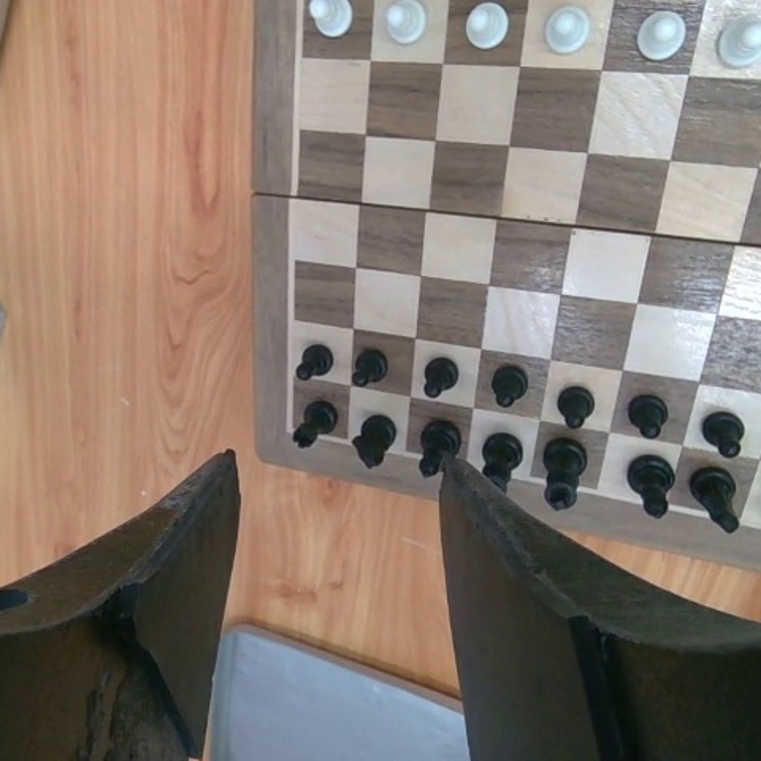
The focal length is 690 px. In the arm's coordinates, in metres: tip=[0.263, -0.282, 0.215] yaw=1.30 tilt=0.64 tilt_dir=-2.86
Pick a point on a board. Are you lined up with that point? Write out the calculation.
Board: at (671, 229)
Spot straight below the gripper: (483, 300)
Error right in the image ≈ 0.071 m
Error up in the image ≈ 0.036 m
Image right, in the arm's axes = (cos(yaw), sin(yaw)) = (cos(1.30), sin(1.30)) = (0.267, 0.964)
Image up, in the arm's axes = (-sin(yaw), cos(yaw)) = (-0.964, 0.267)
Move = error right × image right + error up × image up = 0.071 × (0.267, 0.964) + 0.036 × (-0.964, 0.267) = (-0.016, 0.078) m
Goal = tip + move = (0.263, -0.282) + (-0.016, 0.078) = (0.247, -0.204) m
Length of the move = √((-0.016)² + 0.078²) = 0.080 m
Lined up (within 0.02 m)? 0.080 ≥ 0.02, so no
